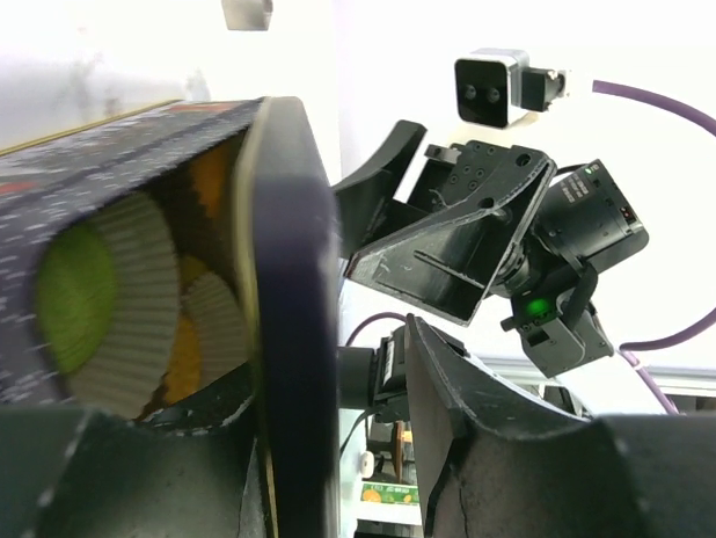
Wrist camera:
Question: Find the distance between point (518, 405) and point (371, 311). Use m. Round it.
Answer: 0.72 meters

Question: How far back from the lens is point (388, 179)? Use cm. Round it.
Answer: 29 centimeters

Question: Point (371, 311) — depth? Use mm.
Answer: 795 millimeters

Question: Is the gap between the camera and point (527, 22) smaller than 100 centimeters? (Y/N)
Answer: Y

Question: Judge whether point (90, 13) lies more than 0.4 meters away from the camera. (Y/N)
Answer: N

